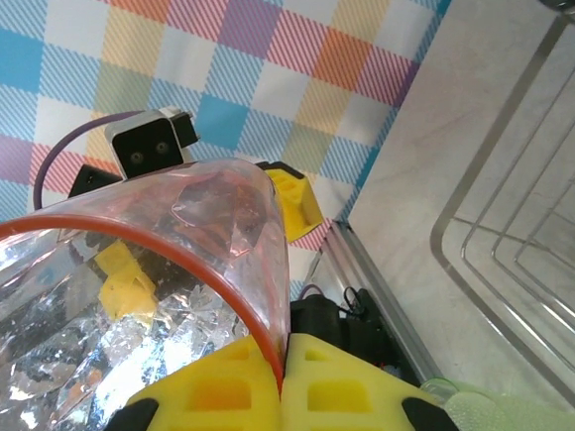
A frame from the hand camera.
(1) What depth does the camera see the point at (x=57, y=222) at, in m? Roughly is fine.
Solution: Looks like 0.07 m.
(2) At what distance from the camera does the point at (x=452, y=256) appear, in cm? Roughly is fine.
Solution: I'd say 50 cm.
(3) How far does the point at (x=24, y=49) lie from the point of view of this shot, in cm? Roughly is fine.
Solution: Roughly 60 cm.
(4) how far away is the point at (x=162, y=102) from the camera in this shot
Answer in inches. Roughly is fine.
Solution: Estimated at 26 in.
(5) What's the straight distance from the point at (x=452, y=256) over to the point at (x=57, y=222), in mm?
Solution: 499 mm or so.
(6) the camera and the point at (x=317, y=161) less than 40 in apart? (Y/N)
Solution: Y
